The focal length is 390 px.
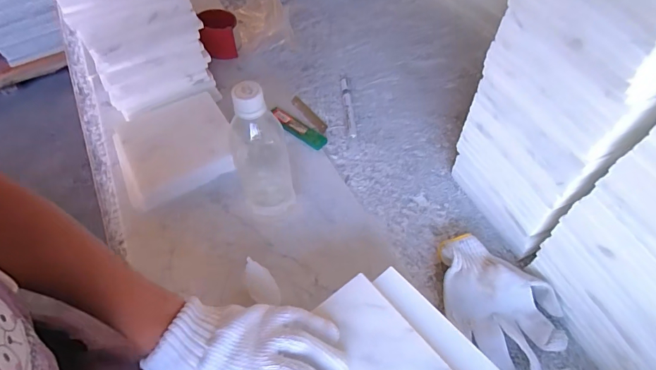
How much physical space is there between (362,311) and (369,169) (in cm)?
26.3

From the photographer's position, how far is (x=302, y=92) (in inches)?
27.93

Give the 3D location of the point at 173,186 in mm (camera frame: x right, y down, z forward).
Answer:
(-211, 2, 535)

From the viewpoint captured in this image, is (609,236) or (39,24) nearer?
(609,236)

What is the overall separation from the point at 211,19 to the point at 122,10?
0.201m

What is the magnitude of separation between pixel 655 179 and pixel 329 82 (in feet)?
1.695

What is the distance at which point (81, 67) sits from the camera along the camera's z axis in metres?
0.771

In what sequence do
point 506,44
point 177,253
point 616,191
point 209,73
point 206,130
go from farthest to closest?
point 209,73 > point 206,130 > point 177,253 > point 506,44 > point 616,191

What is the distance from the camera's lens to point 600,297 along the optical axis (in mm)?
393

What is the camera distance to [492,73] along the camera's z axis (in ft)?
1.403

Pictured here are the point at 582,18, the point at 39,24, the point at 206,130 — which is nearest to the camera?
the point at 582,18

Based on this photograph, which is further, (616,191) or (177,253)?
(177,253)

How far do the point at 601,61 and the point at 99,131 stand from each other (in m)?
0.683

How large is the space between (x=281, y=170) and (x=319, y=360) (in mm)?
271

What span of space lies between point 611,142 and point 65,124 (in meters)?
2.199

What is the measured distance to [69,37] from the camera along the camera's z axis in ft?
2.674

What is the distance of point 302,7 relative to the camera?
0.857m

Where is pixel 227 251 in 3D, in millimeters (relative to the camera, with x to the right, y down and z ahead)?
(-129, 86, 505)

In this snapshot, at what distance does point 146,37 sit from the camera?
56.6cm

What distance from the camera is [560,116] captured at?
1.180 ft

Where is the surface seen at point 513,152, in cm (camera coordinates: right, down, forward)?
(21.2, -3.7, 44.9)

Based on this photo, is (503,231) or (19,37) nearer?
(503,231)

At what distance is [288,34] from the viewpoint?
719 mm
